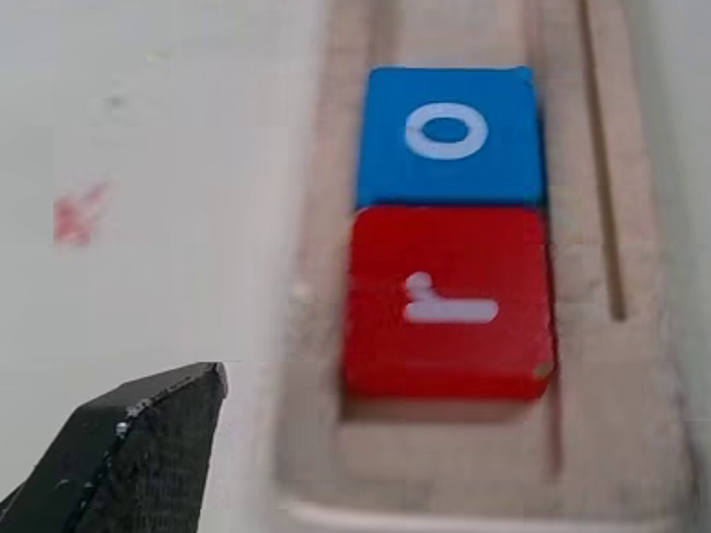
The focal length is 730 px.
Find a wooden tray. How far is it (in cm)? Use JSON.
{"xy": [627, 425], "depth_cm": 10.6}
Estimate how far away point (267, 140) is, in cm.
13.3
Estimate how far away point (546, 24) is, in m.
0.148
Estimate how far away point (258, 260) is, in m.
0.119
